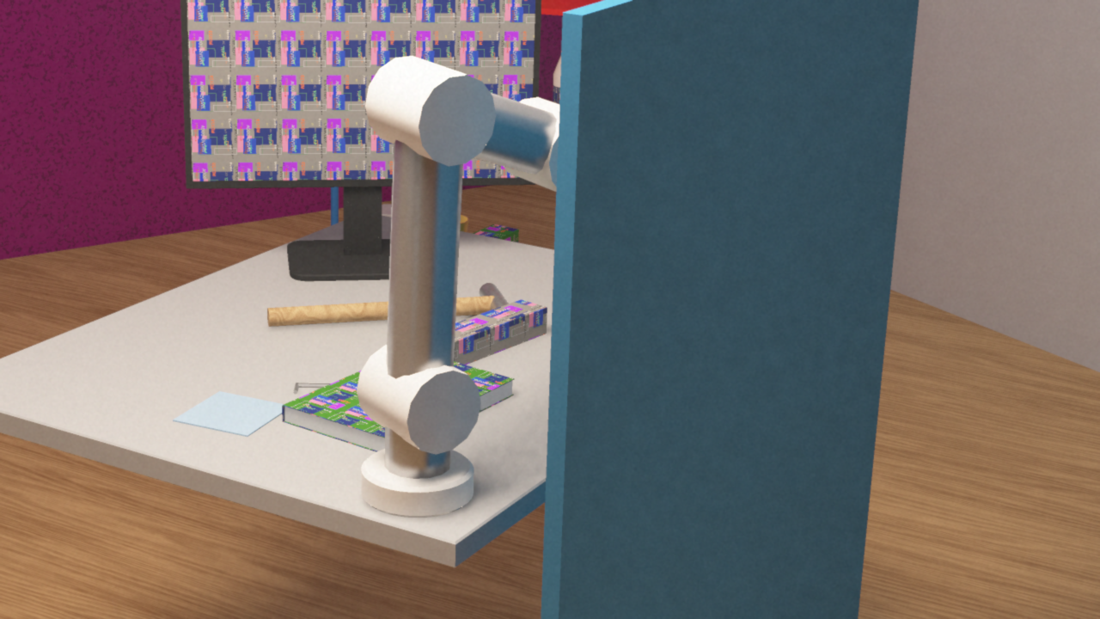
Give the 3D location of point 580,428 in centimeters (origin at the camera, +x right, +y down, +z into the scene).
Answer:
(3.0, 11.6, 183.2)

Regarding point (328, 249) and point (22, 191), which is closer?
point (328, 249)

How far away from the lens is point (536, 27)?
2703 mm

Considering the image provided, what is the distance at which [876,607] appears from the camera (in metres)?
3.319

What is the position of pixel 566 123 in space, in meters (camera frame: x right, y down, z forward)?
(0.015, -0.169, 1.711)

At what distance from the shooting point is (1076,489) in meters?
3.824

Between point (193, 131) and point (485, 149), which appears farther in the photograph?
point (193, 131)

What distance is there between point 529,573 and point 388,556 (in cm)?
26.3

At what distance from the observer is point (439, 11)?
2.672 m

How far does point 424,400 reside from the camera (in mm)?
1933

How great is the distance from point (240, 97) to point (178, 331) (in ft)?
1.252

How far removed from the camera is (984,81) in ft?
15.141

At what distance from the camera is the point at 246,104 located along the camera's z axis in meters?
2.672

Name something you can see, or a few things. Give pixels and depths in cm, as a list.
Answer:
- tile [231,413]: 221.7 cm
- box [498,330]: 243.5 cm

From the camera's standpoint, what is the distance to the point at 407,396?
1.930 meters

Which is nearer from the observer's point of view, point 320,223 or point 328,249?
point 328,249

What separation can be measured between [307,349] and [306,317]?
8.4 cm

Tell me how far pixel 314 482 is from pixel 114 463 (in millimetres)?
254
